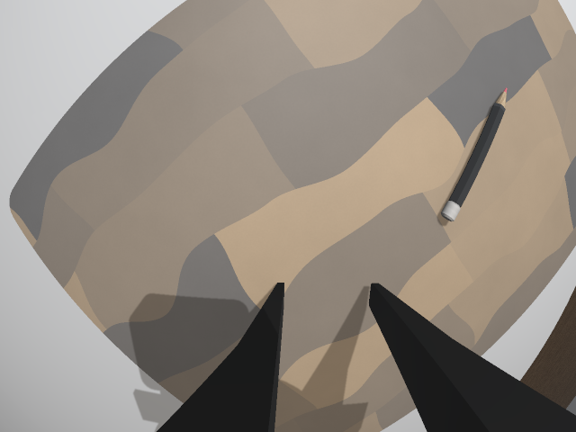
Q1. Using depth, how far is the pencil located at (475, 159) from the spot at pixel (510, 57)?
A1. Best guess: 3 inches.

Q2. What depth would a depth sensor at the camera report for the pencil located at (475, 159)?
A2. 5 inches.

Q3. Is the spot at pixel (465, 340) in excess of 10 inches from the lens? Yes or no?
A3. no

Q4. How far is the spot at pixel (465, 340) away from the spot at pixel (560, 102)?
A4. The distance is about 7 inches.

Q5. How far does the spot at pixel (346, 394) sit from the spot at pixel (509, 49)?
A5. The distance is about 10 inches.

Q6. What's the depth to the spot at pixel (509, 49)?
A6. I'd estimate 5 inches.

Q7. Estimate the distance between the camera and the spot at pixel (459, 279).
A7. Its depth is about 6 inches.

